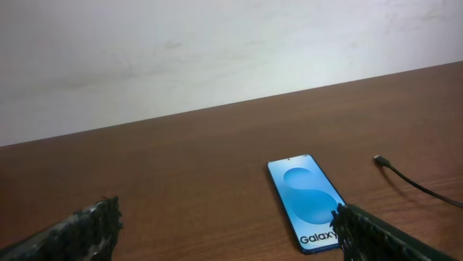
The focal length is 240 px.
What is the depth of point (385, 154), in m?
0.37
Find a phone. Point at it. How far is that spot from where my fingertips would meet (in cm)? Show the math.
Where the fingertips would meet: pixel (229, 214), depth: about 9.5 cm
Phone: pixel (311, 198), depth: about 30.7 cm
Ahead = object depth - fingertip depth = 30.7 - 9.5 = 21.2 cm
Right of the fingertips: about 10.5 cm
Down from the fingertips: about 5.4 cm
Total distance = sqrt(ahead^2 + right^2 + down^2) = sqrt(21.2^2 + 10.5^2 + 5.4^2) = 24.3 cm
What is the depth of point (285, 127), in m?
0.48
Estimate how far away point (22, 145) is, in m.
0.59
